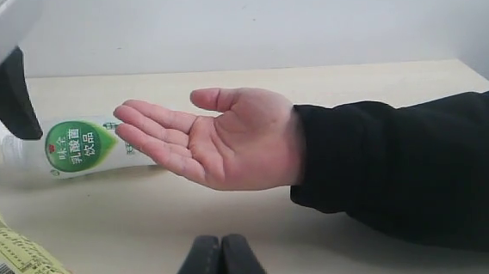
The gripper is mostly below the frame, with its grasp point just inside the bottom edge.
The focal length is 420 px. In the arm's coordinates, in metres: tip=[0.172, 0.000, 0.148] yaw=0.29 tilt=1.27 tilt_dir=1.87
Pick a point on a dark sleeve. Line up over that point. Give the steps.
Dark sleeve: pixel (388, 167)
Spot straight below the gripper: below the image
Gap right in the image ≈ 0.117 m
Gap up in the image ≈ 0.148 m
Image right, in the arm's axes = (cos(yaw), sin(yaw)) = (cos(0.29), sin(0.29)) = (0.958, 0.286)
Image up, in the arm's axes = (-sin(yaw), cos(yaw)) = (-0.286, 0.958)
Move = gap right · image right + gap up · image up = 0.117 · (0.958, 0.286) + 0.148 · (-0.286, 0.958) = (0.070, 0.175) m
New position = tip + move = (0.172, 0.000) + (0.070, 0.175) = (0.242, 0.175) m
Distance to move = √(0.070² + 0.175²) = 0.188 m
Lined up to begin with (within 0.02 m)? 0.188 ≥ 0.02, so no
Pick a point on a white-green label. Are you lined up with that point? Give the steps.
White-green label: pixel (83, 149)
Spot straight below the gripper: below the image
Gap right in the image ≈ -0.130 m
Gap up in the image ≈ 0.257 m
Image right, in the arm's axes = (cos(yaw), sin(yaw)) = (cos(0.29), sin(0.29)) = (0.958, 0.286)
Image up, in the arm's axes = (-sin(yaw), cos(yaw)) = (-0.286, 0.958)
Move = gap right · image right + gap up · image up = -0.130 · (0.958, 0.286) + 0.257 · (-0.286, 0.958) = (-0.198, 0.209) m
New position = tip + move = (0.172, 0.000) + (-0.198, 0.209) = (-0.026, 0.209) m
Distance to move = √((-0.198)² + 0.209²) = 0.288 m
Lined up (within 0.02 m)? 0.288 ≥ 0.02, so no
